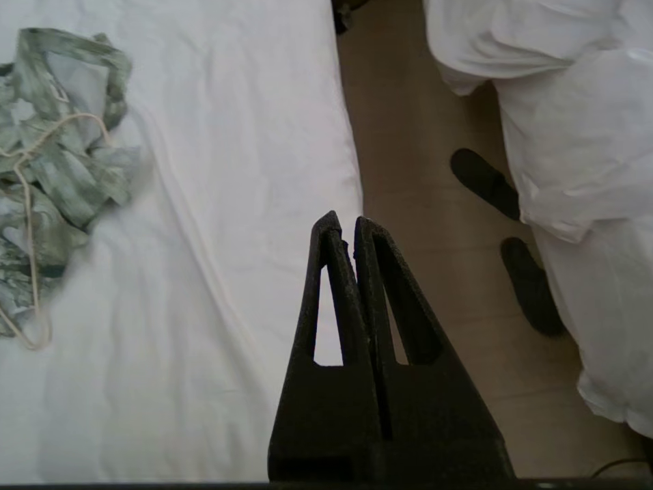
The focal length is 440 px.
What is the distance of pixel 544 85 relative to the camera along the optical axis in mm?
880

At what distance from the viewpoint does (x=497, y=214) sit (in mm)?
1343

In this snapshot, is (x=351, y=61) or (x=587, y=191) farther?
(x=351, y=61)

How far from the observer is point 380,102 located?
1.450m

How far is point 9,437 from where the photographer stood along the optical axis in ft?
1.469

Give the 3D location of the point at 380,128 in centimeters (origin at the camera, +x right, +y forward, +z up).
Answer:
(17.1, 140.8, 37.3)

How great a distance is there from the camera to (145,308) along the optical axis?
0.513 metres

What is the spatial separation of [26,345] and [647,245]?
870 millimetres

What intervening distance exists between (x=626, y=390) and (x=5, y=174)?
39.00 inches

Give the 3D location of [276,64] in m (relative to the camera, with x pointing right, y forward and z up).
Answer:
(-0.079, 0.674, 0.279)

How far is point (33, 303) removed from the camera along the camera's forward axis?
48.9cm

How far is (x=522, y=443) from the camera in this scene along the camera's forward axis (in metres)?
1.099

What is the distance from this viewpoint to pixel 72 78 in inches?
22.84

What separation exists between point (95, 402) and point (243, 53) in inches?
20.68

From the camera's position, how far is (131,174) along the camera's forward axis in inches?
21.94

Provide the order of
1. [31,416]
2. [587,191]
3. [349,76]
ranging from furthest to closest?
[349,76] > [587,191] > [31,416]

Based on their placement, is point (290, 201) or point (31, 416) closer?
point (31, 416)

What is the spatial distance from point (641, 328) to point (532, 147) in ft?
1.276

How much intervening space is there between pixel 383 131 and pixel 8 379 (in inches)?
46.91

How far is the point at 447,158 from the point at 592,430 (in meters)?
0.860

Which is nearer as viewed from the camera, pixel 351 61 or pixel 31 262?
pixel 31 262

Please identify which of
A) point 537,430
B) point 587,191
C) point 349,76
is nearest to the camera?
point 587,191

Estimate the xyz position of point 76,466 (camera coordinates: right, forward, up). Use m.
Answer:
(-0.262, 0.447, -0.231)
